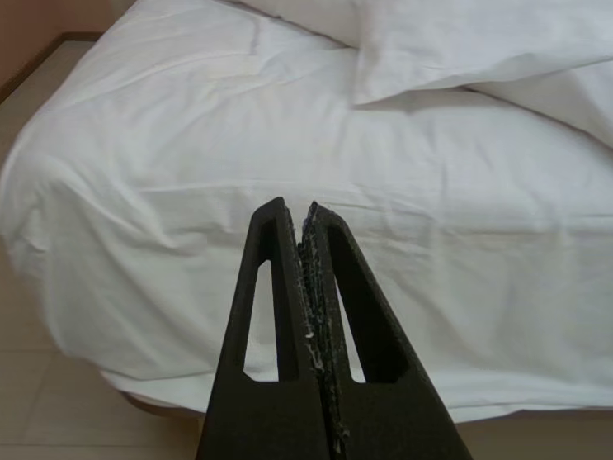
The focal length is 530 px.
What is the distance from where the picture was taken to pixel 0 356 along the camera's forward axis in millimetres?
933

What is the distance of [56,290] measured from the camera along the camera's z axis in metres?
0.496

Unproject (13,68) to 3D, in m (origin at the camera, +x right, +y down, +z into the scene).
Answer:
(-1.111, -0.613, 1.939)

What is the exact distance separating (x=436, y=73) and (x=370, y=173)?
0.378 ft

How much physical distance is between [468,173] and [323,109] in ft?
0.481

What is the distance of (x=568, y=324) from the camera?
1.741 feet

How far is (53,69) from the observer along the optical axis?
2.145 metres

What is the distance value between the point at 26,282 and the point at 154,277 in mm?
140

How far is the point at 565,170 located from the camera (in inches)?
18.94

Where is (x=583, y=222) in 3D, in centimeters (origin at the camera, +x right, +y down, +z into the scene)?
(23.3, -0.6, 47.3)

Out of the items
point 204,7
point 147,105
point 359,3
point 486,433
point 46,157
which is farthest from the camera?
point 204,7

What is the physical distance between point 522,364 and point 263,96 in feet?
1.234

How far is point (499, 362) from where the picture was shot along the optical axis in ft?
1.816

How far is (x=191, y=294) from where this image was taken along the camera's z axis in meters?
0.488

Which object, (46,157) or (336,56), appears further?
(336,56)

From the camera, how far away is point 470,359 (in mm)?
549

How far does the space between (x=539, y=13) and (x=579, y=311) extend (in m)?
0.279

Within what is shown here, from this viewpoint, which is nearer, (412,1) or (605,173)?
(605,173)

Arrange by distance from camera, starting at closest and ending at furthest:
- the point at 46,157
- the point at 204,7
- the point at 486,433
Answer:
the point at 46,157, the point at 486,433, the point at 204,7

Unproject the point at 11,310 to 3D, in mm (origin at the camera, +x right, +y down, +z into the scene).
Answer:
(-600, 162, 1028)

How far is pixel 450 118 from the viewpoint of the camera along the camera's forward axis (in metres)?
0.514

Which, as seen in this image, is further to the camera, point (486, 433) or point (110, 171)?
point (486, 433)

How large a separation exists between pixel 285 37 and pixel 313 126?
0.253 m
